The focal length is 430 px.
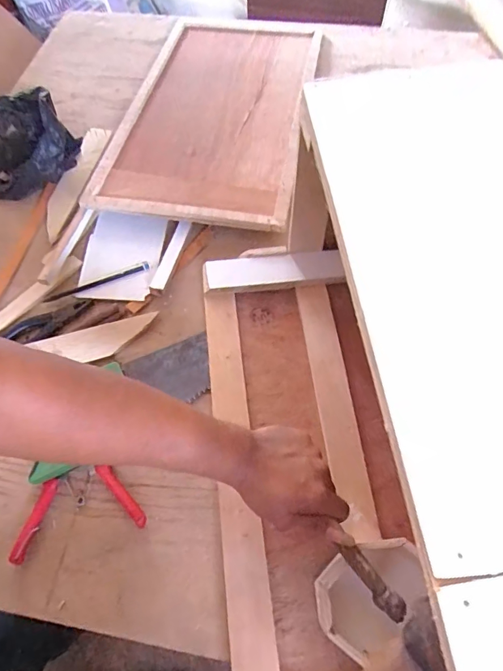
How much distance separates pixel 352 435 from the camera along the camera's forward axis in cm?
54.4

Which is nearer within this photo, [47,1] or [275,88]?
[275,88]

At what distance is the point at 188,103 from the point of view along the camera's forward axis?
30.38 inches

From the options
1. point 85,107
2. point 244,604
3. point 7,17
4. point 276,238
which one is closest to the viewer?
point 244,604

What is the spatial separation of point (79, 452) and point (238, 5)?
2.068 m

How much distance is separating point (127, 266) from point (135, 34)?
581 millimetres

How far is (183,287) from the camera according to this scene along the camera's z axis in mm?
652

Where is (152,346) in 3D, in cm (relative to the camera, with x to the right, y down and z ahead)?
(-14.4, 1.6, 61.1)

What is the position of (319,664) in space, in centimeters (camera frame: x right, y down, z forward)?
(6.9, 33.7, 44.5)

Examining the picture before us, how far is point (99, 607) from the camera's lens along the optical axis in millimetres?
471

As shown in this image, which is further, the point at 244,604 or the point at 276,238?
the point at 276,238

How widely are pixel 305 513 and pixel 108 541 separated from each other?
0.802 ft

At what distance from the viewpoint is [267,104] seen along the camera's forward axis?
808mm

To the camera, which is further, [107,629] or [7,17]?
[7,17]

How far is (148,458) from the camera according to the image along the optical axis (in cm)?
37.2

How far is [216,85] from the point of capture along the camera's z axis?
0.806 m

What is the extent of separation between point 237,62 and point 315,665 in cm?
98.0

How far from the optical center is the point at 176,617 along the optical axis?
470mm

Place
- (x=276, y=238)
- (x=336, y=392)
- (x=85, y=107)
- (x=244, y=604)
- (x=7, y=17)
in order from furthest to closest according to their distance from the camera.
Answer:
(x=7, y=17) > (x=85, y=107) > (x=276, y=238) > (x=336, y=392) > (x=244, y=604)

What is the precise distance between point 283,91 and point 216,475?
73.7 cm

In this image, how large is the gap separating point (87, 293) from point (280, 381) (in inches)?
12.48

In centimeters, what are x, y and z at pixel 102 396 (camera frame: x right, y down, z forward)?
(-11.9, 4.9, 33.8)

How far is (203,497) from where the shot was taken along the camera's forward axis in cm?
52.7
